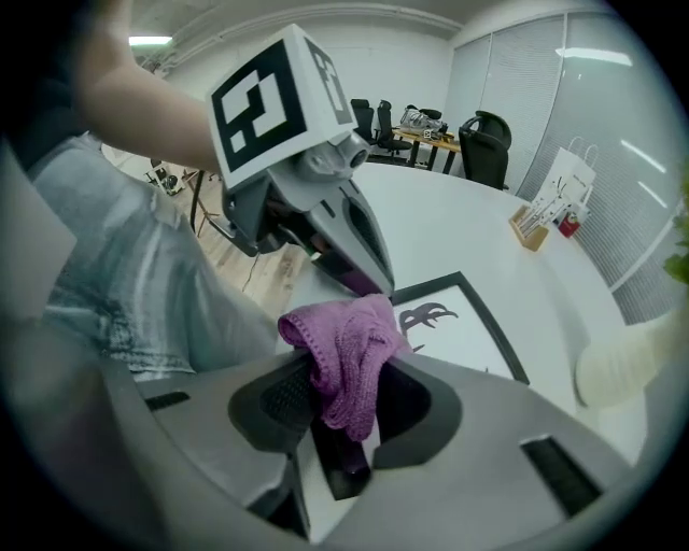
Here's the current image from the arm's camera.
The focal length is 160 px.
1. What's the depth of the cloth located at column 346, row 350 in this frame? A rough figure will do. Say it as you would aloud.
Eight centimetres.
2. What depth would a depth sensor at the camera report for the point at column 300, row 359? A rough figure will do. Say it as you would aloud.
Eight centimetres.
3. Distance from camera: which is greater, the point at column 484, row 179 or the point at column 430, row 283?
The point at column 484, row 179.
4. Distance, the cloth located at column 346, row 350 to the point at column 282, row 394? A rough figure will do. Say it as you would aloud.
Four centimetres.
